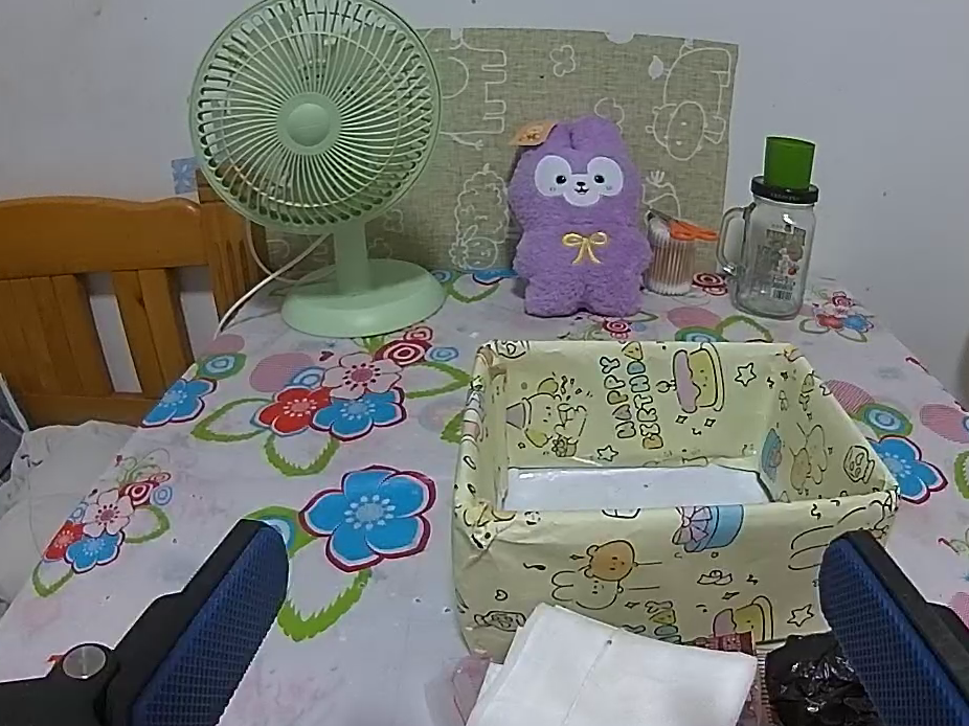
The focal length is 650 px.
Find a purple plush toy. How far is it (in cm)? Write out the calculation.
Location: (581, 227)
Edges: (516, 226), (644, 213)
Span in the image = √((644 − 516)² + (226 − 213)²) = 129 px
True span ≈ 13.3 cm
Distance from the camera = focal length × true span / span in the image = 650 × 13.3 / 129 = 67.0 cm
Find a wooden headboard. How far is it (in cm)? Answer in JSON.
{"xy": [24, 300], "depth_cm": 70.4}
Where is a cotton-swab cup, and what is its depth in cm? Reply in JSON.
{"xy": [671, 262], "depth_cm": 69.2}
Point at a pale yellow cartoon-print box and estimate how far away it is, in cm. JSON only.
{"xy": [650, 557], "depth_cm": 24.6}
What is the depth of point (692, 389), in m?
0.383
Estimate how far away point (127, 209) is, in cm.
66.7
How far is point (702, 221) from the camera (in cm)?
75.9
